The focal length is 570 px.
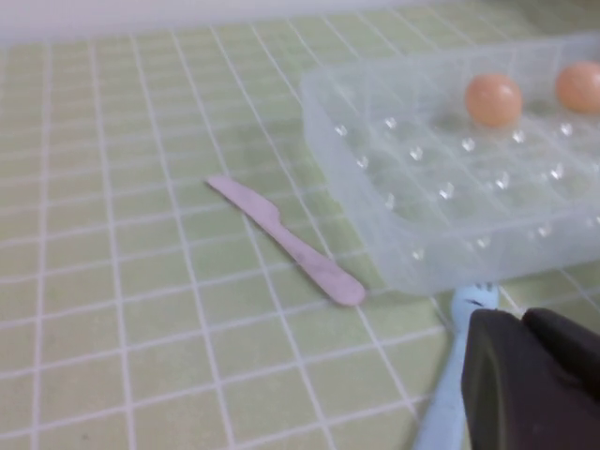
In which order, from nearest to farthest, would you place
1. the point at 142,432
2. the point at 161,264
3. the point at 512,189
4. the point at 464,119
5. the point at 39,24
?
the point at 142,432 → the point at 161,264 → the point at 512,189 → the point at 464,119 → the point at 39,24

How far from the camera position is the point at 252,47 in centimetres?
68.2

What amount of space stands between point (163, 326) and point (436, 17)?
23.52 inches

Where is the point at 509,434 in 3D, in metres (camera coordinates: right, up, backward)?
(0.025, -0.025, -0.069)

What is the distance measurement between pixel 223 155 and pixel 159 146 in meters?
0.060

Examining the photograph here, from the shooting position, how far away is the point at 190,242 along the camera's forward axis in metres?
0.411

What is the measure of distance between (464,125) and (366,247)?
0.196 m

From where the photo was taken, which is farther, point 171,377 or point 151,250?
point 151,250

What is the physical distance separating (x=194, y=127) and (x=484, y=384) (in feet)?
1.549

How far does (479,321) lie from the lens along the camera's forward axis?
111 millimetres

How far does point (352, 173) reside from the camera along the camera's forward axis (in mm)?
381

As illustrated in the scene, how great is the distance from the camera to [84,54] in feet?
2.171

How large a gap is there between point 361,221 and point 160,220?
0.153 meters

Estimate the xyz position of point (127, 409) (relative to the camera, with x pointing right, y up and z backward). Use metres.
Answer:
(-0.093, -0.095, -0.307)

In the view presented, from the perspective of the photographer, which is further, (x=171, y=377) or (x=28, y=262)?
(x=28, y=262)

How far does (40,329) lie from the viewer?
35.1 cm

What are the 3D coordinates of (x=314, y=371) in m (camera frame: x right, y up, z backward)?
(0.007, -0.080, -0.324)

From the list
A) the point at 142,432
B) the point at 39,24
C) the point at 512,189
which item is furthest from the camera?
the point at 39,24

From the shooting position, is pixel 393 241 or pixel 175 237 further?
pixel 175 237

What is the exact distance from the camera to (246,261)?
395mm

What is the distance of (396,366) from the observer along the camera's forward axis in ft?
1.070

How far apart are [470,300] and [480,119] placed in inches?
9.12

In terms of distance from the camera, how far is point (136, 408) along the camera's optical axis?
30.7 centimetres
